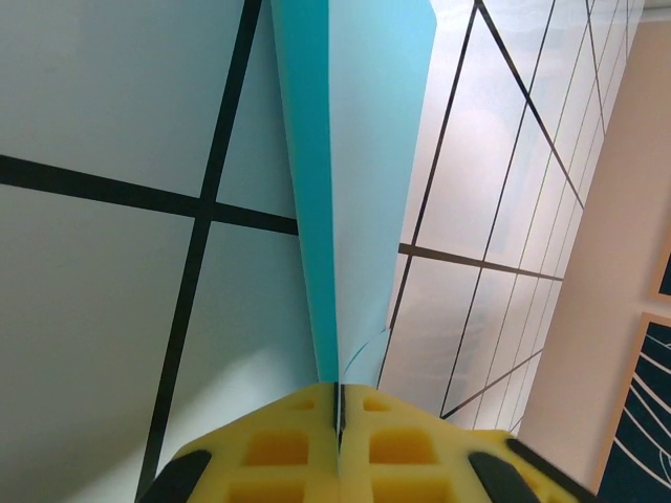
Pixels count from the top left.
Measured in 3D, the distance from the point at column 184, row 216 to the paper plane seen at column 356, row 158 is 5.6 centimetres.
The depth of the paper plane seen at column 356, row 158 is 11.9 centimetres.
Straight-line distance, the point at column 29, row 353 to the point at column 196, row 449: 3.1 centimetres.
